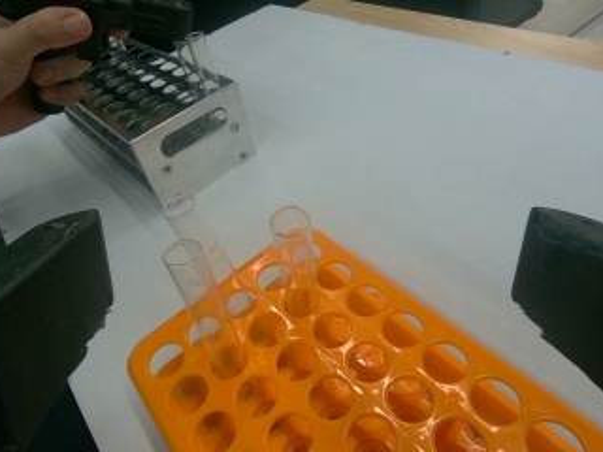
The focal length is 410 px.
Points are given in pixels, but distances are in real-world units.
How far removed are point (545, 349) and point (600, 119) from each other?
0.225 m

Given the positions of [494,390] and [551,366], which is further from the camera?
[551,366]

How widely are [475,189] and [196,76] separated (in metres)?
0.236

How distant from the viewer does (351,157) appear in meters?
0.357

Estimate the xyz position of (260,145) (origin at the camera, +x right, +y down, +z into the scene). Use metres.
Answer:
(-0.039, -0.076, 0.390)

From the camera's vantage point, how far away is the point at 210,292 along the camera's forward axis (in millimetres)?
156

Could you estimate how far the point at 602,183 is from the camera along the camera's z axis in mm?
294

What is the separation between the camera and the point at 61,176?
405mm

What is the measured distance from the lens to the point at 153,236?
324 mm

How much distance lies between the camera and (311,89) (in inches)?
17.66

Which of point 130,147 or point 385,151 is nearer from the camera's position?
point 130,147

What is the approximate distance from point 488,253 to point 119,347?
24.5 centimetres

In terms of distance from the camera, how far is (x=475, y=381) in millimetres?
166

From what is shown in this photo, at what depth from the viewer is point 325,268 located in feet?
0.716

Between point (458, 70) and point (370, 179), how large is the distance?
18.9 cm

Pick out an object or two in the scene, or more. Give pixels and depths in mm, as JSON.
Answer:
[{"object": "metal rack", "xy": [195, 142], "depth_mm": 334}]

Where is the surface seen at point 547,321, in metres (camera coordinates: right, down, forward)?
(0.047, 0.018, 0.080)

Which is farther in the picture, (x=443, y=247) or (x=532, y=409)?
(x=443, y=247)
